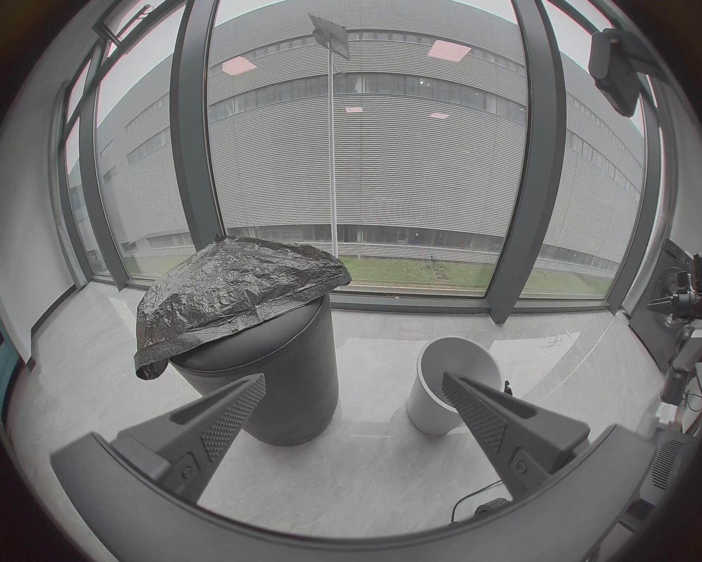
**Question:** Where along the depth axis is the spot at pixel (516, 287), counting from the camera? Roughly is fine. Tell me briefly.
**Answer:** I'd say 684 millimetres.

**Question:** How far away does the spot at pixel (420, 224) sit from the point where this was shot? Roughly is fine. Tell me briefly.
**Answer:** Approximately 742 millimetres.

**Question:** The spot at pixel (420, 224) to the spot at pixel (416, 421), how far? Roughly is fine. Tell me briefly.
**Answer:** Approximately 705 millimetres.

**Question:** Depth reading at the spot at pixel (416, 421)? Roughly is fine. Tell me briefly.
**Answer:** Around 450 millimetres.

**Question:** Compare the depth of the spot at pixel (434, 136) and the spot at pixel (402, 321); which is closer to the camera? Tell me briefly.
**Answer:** I'd say the spot at pixel (434, 136).

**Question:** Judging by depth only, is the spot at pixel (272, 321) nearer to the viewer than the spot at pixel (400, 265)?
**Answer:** Yes.

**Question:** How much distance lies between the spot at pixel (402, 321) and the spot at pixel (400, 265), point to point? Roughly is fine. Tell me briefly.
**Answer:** I get 256 millimetres.

